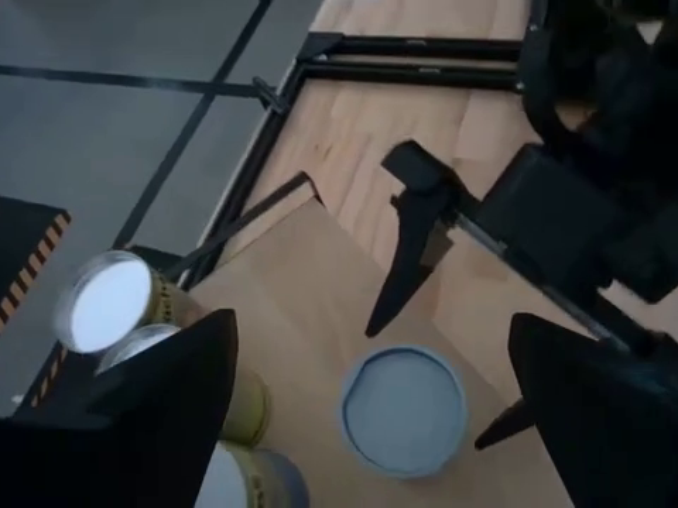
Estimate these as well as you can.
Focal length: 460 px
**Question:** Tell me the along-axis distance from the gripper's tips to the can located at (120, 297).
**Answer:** Looks like 153 millimetres.

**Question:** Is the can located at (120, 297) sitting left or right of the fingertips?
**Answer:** Confirmed: left.

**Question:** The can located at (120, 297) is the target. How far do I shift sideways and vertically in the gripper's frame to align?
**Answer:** You'd move 144 millimetres to the left and 61 millimetres down.

